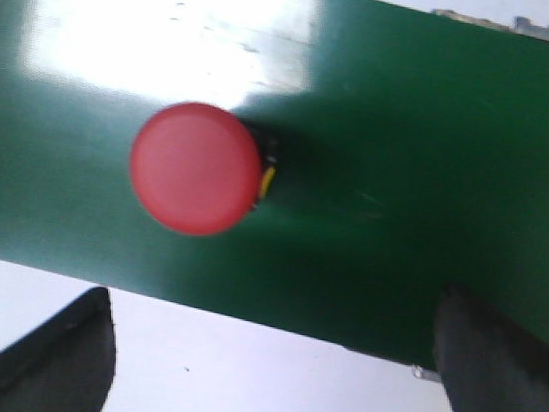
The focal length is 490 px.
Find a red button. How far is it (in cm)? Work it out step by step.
Position in the image: (195, 161)
Opposite edges: (195, 103), (195, 234)
Span in pixels = 234 - 103 = 131 px
True span ≈ 3.5 cm
Distance from the camera = focal length × true span / span in pixels = 490 × 3.5 / 131 = 13.1 cm
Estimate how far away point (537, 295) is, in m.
0.23
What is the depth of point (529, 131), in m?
0.21
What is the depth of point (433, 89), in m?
0.21
